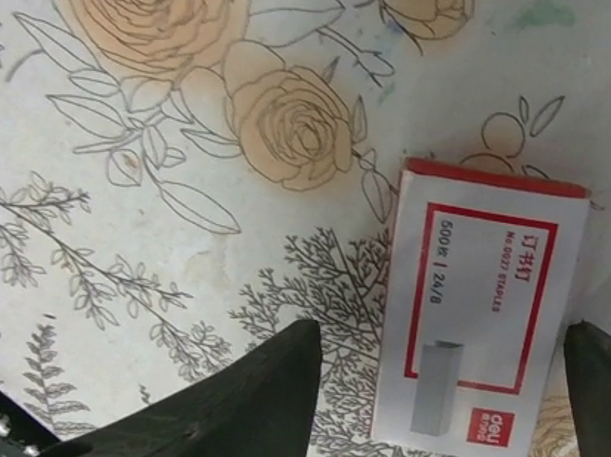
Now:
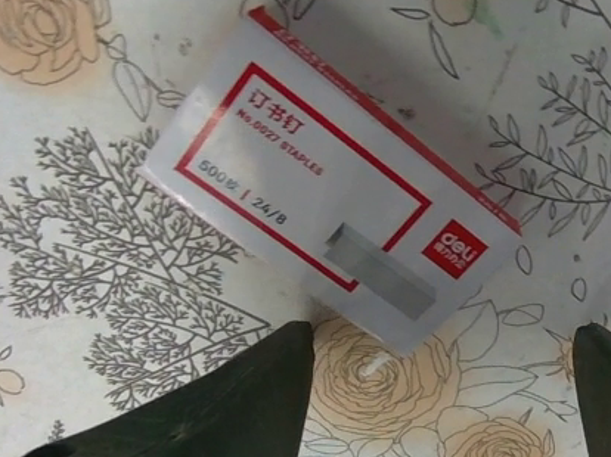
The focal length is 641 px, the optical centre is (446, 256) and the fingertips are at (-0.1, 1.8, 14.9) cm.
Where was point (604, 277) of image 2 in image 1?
out of view
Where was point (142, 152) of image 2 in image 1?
[377, 249]
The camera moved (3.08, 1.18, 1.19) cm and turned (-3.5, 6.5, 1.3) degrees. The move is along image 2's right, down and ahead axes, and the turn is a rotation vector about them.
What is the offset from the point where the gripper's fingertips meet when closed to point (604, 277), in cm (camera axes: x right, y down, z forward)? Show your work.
In image 1: out of view, so can't triangulate
Depth ~ 14.8 cm
Right of the camera = (x - centre x) * depth / focal length = (604 - 446) * 14.8 / 641 = 3.6 cm
Down from the camera = (y - centre y) * depth / focal length = (277 - 256) * 14.8 / 641 = 0.5 cm
From the fingertips = (right, down, depth) - fingertips = (3.6, 0.5, 14.8) - (-0.1, 1.8, 14.9) = (3.7, -1.3, -0.1) cm
Is that point where the fingertips would close? maybe
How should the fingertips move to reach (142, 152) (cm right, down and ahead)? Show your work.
In image 1: (377, 249)
Lens distortion: small
With the camera's turn undone = (377, 249) rotated by (3.5, -6.5, -1.3) degrees = (301, 212)
Shift in x = 301 - 142 = 159 px
Pixels from centre = 301 - 446 = -145 px
Depth = (focal length * move right - pixels from centre * move ahead) / shift = (641 * 3.08 - (-145) * 1.19) / 159 = (1974.28 - (-172.55)) / 159 = 2146.83 / 159 = 13.5 cm
Right of the camera = (x - centre x) * depth / focal length = (142 - 446) * 13.5 / 641 = -6.4 cm
Down from the camera = (y - centre y) * depth / focal length = (152 - 256) * 13.5 / 641 = -2.2 cm
From the fingertips = (right, down, depth) - fingertips = (-6.4, -2.2, 13.5) - (-0.1, 1.8, 14.9) = (-6.3, -4.0, -1.4) cm
Is that point where the fingertips would close? no
